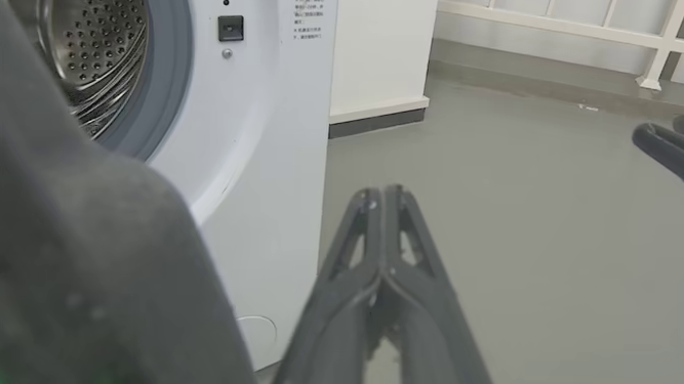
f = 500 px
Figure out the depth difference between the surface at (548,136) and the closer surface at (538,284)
approximately 0.426 m

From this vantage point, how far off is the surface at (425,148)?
approximately 1.186 m

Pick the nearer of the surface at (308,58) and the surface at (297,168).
the surface at (308,58)

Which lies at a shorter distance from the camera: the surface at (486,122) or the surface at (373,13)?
the surface at (373,13)

